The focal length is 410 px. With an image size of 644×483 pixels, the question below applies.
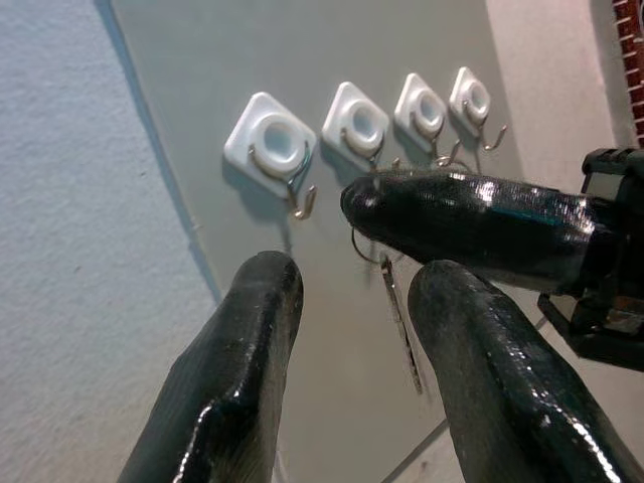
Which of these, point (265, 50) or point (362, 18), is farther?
point (362, 18)

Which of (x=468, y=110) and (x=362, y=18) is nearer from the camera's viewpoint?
(x=362, y=18)

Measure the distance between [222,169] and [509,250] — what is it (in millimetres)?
119

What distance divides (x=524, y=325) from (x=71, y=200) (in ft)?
0.501

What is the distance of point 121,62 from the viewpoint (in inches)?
6.21

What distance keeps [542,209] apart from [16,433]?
18.6 centimetres

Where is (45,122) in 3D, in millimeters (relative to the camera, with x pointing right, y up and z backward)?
(-101, 42, -144)

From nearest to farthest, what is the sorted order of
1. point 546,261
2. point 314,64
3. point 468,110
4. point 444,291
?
point 444,291 → point 546,261 → point 314,64 → point 468,110

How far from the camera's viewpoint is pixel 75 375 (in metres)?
0.148

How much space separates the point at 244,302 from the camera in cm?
7.2

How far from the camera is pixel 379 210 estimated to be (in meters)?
0.124

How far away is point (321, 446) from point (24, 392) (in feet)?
0.427

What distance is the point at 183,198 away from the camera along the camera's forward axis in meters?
0.169

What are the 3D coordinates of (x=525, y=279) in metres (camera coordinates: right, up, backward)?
(0.061, -0.012, -0.126)

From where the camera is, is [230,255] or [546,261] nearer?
[546,261]

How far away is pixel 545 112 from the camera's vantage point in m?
0.385

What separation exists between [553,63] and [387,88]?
26.3 cm

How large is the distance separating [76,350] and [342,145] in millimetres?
150

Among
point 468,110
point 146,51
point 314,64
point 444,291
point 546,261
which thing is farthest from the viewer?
point 468,110

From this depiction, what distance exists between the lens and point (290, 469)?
0.192 meters

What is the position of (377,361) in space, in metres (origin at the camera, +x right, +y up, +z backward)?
(0.027, -0.069, -0.230)

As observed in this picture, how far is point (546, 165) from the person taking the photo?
0.379 m

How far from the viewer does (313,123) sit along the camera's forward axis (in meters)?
0.206
